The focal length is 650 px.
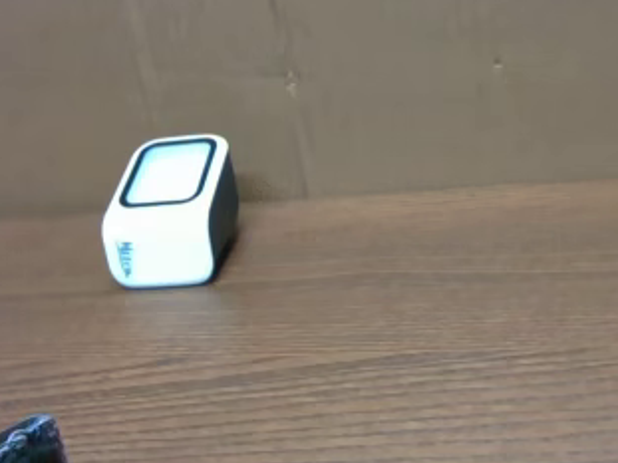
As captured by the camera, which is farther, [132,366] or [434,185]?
[434,185]

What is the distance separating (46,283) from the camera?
0.580 meters

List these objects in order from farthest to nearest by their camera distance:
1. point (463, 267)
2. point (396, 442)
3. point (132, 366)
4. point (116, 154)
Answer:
point (116, 154) > point (463, 267) > point (132, 366) > point (396, 442)

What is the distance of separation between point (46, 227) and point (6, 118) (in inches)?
4.78

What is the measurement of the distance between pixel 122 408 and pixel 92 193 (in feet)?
1.191

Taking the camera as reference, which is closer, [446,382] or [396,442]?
[396,442]

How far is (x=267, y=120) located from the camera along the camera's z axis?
631mm

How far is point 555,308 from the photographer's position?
0.414 meters

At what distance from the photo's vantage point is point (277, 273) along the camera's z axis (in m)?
0.526

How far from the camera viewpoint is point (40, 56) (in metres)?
0.659

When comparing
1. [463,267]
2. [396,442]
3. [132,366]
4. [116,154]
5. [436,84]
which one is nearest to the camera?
[396,442]

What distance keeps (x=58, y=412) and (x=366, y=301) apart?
0.211m

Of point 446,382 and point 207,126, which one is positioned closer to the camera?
point 446,382

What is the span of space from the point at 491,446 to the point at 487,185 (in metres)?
0.332

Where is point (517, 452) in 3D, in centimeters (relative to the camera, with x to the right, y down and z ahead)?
(10.5, 11.0, 31.5)

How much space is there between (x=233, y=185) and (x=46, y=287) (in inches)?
7.04

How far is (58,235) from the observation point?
67.5 cm

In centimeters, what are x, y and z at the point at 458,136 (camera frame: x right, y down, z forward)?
(14.1, -9.0, 59.3)

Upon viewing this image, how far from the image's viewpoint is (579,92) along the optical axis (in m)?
0.548

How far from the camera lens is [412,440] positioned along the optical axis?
0.336m

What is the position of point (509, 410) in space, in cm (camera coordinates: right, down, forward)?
(10.9, 9.7, 34.1)

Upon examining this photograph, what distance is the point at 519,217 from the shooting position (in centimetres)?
53.9

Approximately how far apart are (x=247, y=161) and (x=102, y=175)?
0.535 ft
